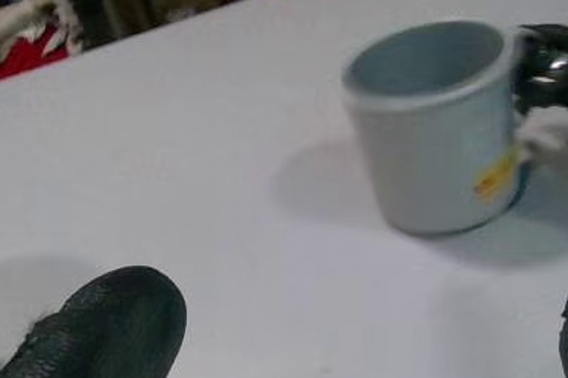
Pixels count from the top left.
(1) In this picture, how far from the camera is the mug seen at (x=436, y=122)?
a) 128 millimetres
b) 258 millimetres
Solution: b)
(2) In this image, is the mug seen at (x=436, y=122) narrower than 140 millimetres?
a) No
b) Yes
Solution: b)
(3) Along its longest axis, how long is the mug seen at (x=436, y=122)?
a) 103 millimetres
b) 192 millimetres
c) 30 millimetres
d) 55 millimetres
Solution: a)
